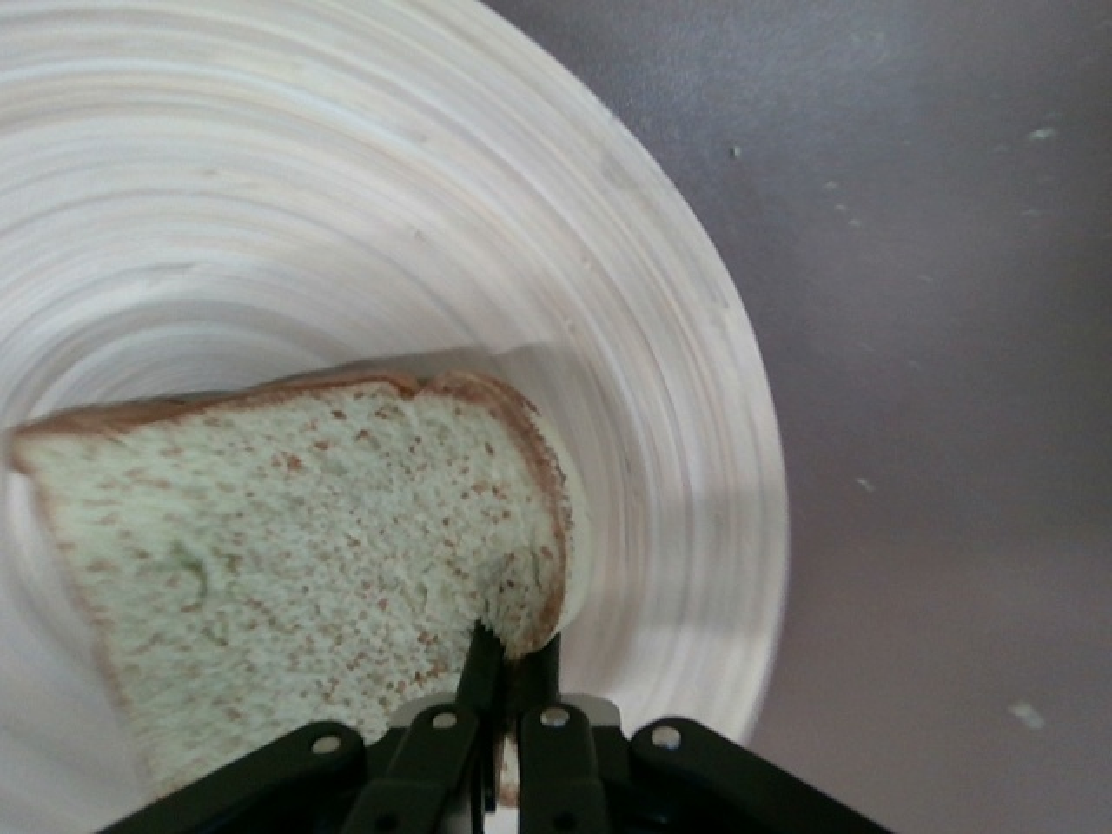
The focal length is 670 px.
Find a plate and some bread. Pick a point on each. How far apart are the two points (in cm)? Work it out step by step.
Plate: at (436, 228), depth ≈ 17.0 cm
Bread: at (297, 541), depth ≈ 16.1 cm
Offset across the image ≈ 8.4 cm
Depth offset = 17.0 − 16.1 = 0.9 cm
Distance = √(offset across the image² + depth offset²) = √(8.4² + 0.9²) = 8.4 cm
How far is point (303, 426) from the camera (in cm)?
15.8
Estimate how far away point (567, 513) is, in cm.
16.2
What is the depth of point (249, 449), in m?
0.159
